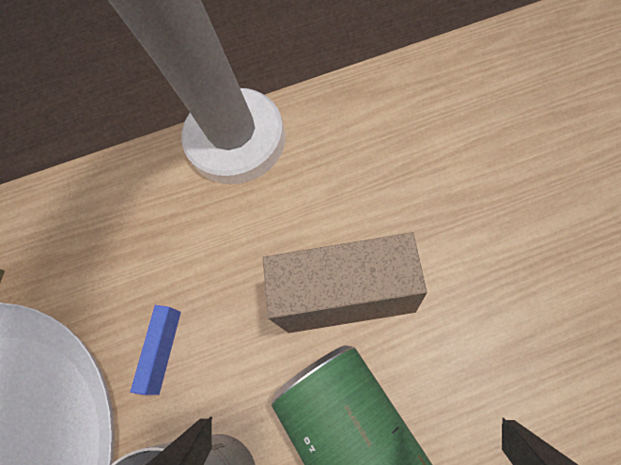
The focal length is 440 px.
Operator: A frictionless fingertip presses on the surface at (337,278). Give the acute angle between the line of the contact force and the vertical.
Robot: 0 degrees
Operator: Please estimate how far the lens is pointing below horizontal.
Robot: 69 degrees
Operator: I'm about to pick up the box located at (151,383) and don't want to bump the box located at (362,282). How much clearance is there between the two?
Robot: 8.3 cm
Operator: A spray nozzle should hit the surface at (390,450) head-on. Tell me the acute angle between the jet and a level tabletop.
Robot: 59 degrees
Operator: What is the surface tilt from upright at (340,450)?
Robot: 79 degrees
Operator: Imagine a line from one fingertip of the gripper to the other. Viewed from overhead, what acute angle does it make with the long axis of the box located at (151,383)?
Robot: 82 degrees
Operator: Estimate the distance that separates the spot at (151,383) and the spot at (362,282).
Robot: 17.3 cm
